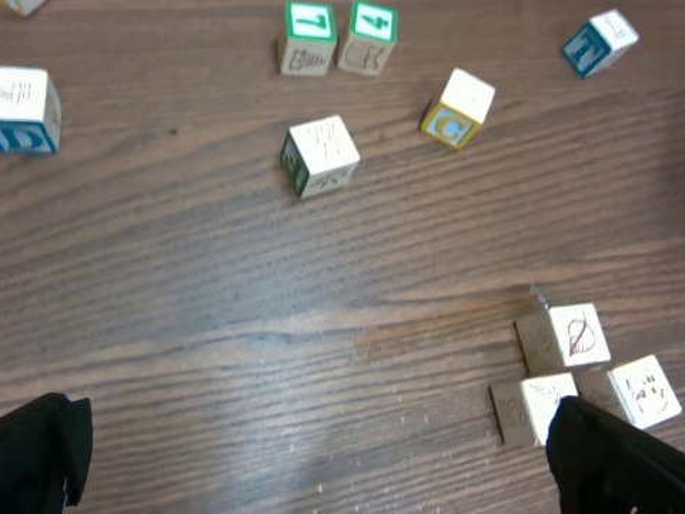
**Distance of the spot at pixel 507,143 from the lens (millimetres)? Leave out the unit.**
326

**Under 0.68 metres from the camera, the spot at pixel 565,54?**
Yes.

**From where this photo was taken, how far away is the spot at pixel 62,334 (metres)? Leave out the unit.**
0.207

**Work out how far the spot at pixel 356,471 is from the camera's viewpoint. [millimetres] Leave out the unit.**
224

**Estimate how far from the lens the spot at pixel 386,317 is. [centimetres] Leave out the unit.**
25.7

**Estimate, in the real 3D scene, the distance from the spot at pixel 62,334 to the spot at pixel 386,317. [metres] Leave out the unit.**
0.163

